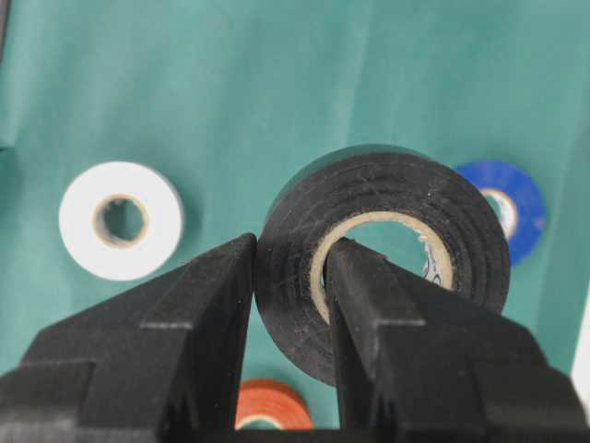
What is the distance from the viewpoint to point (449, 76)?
377 millimetres

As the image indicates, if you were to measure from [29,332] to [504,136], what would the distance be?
337 mm

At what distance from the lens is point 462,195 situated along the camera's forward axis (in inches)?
5.52

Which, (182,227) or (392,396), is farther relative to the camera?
(182,227)

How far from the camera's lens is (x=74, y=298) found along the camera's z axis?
0.393m

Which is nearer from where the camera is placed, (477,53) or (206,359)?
(206,359)

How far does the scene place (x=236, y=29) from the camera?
0.367 m

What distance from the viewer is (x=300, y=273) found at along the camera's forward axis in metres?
0.145

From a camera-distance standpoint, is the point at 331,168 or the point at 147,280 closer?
the point at 331,168

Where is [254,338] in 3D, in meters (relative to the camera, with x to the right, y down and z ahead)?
(-0.025, 0.072, 0.403)

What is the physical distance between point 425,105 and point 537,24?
0.280 feet

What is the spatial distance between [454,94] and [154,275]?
8.86 inches

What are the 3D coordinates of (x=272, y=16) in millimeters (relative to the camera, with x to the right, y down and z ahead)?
(-12, -132, 367)

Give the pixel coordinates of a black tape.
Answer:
[386, 248]

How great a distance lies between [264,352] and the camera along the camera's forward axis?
405mm

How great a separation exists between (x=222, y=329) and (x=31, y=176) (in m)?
0.306

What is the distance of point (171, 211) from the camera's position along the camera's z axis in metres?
0.370

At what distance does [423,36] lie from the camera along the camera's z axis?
37.2cm
